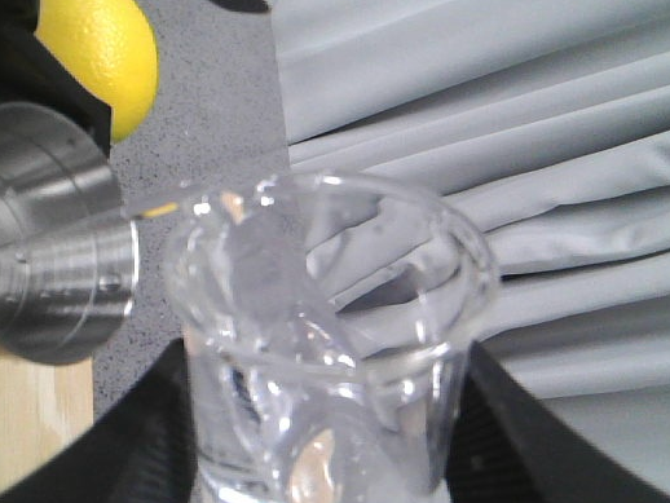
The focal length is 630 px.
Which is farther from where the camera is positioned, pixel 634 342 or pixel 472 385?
pixel 634 342

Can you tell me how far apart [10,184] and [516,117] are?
1.724 ft

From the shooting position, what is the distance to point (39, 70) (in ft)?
0.539

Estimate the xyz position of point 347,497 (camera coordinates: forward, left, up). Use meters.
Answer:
(0.104, -0.002, -0.039)

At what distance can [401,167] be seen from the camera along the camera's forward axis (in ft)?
2.004

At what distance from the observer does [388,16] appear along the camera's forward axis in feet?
2.182

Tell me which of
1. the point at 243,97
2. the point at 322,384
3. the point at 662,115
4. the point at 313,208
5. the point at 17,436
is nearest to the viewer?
the point at 322,384

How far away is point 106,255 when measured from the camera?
131 millimetres

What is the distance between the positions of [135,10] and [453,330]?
0.757 feet

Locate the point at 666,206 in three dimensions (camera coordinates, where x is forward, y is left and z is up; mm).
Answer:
(536, -278, 38)

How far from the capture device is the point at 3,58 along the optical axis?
0.150 meters

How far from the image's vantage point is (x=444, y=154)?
595mm

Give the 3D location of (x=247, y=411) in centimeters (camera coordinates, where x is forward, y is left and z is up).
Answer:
(9.3, 1.3, -2.3)

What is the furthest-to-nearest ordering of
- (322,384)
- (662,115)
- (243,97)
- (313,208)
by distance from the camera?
(243,97), (662,115), (313,208), (322,384)

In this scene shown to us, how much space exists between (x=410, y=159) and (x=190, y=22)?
0.774 ft

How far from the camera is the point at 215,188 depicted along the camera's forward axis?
513mm

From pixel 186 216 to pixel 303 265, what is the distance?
22 millimetres

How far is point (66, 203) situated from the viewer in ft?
0.419

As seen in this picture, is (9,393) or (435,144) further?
(435,144)

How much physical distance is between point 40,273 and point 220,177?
404mm

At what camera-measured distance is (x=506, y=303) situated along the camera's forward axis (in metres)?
0.554

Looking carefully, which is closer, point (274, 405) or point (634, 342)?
point (274, 405)

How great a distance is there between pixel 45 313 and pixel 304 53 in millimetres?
608
